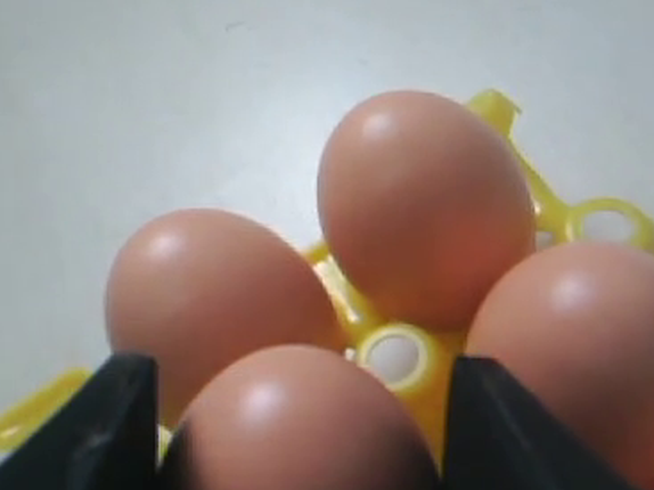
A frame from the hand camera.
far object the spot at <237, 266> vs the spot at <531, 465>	The spot at <237, 266>
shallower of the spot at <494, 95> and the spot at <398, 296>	The spot at <398, 296>
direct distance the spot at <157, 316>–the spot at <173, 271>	0.8 cm
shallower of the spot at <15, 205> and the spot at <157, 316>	The spot at <157, 316>
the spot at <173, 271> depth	16.0 cm
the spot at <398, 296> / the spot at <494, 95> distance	5.7 cm
